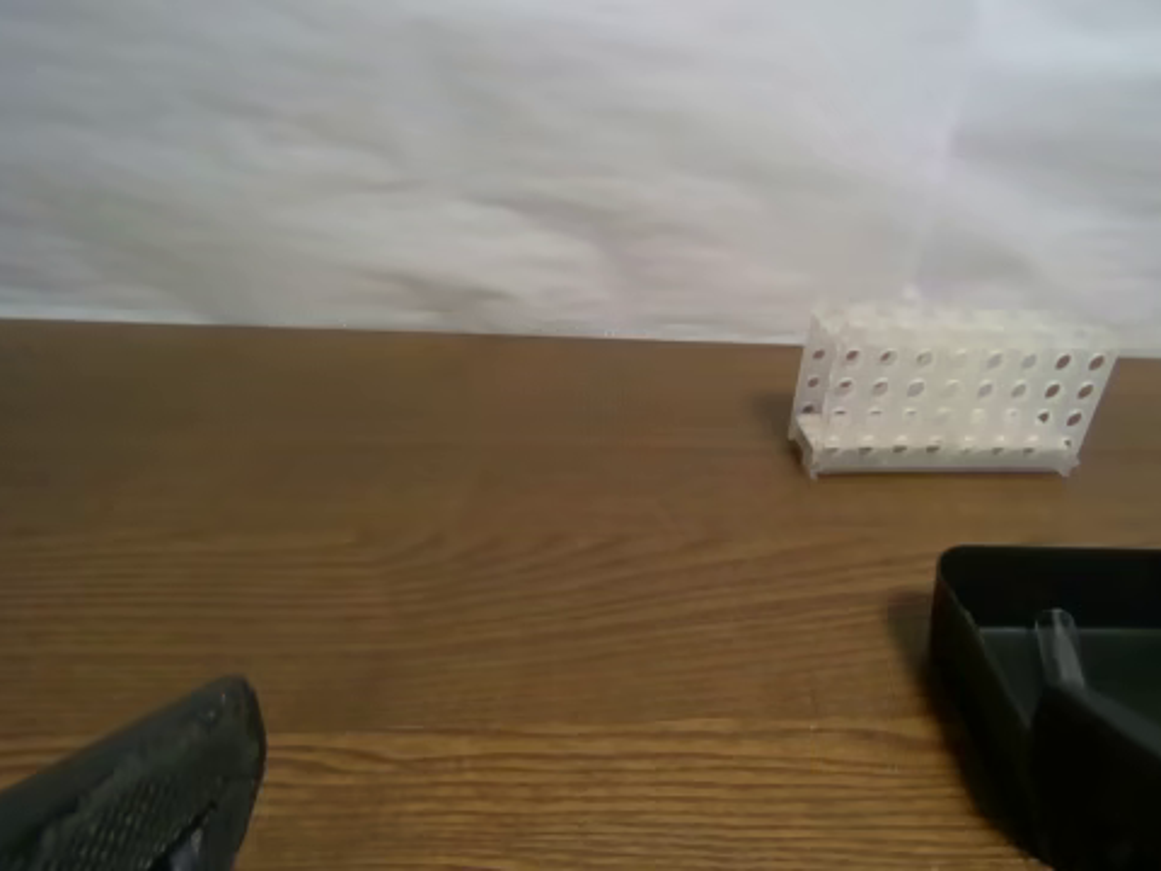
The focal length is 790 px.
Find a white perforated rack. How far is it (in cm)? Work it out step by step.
Position in the image: (937, 388)
Edges: (796, 390), (1101, 390)
Size in the image = 1101 - 796 = 305 px
True size ≈ 18.5 cm
Depth = focal length * true size / size in the image = 790 * 18.5 / 305 = 47.9 cm
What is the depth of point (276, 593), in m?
0.36
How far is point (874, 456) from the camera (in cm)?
48.0
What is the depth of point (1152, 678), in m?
0.35
